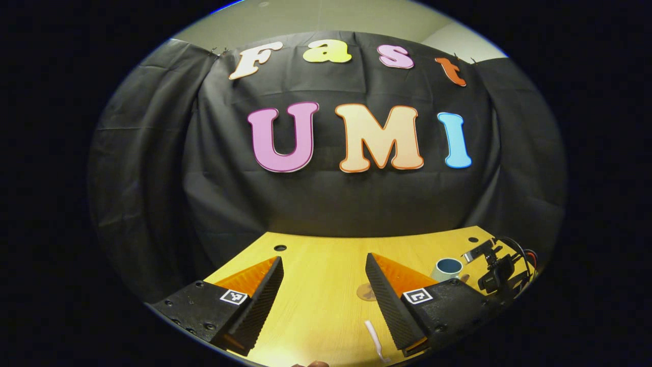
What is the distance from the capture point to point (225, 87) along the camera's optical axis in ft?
1.883

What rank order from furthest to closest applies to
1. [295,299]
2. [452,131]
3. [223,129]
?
[223,129]
[452,131]
[295,299]

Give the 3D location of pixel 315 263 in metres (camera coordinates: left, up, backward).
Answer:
(0.030, -0.304, -0.514)

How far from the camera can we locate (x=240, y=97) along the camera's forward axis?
22.74 inches

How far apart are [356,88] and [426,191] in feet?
1.791

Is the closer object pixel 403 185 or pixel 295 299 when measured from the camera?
pixel 295 299

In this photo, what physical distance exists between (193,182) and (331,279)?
33.93 inches

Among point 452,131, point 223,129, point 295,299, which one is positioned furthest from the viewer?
point 223,129

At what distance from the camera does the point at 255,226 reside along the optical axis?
2.271 feet

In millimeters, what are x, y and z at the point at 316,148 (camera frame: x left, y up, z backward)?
(30, 166, -589)

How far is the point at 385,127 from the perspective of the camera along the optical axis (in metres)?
0.540

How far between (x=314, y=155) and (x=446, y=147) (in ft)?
1.837

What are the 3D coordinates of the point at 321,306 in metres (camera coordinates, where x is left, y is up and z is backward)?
(0.007, -0.339, -0.307)

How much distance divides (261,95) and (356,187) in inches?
23.94

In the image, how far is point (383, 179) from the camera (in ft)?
1.914

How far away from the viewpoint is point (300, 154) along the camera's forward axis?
59.6 centimetres

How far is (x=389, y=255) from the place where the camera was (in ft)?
1.727

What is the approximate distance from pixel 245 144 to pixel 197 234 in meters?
0.716

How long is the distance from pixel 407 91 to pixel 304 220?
2.476ft

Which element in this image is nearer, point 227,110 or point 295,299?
point 295,299

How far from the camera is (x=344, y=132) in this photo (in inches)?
22.27

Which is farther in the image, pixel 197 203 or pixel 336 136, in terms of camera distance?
pixel 197 203

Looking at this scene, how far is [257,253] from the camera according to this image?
562 mm
